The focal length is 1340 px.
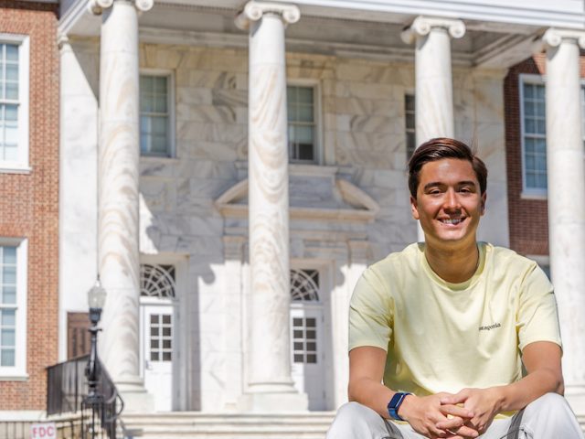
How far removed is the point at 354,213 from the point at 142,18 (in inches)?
239

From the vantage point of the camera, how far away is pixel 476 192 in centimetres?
387

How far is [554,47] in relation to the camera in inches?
1048

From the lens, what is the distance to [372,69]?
29.4 metres

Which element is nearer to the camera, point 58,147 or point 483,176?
point 483,176

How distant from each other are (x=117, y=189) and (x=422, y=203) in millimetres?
19228

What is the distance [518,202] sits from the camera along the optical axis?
30.2m

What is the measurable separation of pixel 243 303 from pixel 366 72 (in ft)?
19.2

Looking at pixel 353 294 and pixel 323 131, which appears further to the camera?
pixel 323 131

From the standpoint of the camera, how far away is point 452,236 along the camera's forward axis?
381cm

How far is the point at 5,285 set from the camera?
25938 mm

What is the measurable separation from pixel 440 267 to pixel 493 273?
0.17 m

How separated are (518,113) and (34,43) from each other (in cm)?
1103

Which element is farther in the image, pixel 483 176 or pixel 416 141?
pixel 416 141

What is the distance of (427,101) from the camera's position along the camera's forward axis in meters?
24.9

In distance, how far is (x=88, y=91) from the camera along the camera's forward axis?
87.8 feet

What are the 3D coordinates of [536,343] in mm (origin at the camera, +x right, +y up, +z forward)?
(698, -355, 3830)

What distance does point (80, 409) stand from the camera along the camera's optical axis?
22109 mm

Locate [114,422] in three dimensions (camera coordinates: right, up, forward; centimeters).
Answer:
(-269, -308, 2027)

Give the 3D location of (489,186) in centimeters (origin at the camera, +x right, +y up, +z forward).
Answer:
(445, 75, 3019)

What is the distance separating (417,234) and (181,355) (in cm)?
574
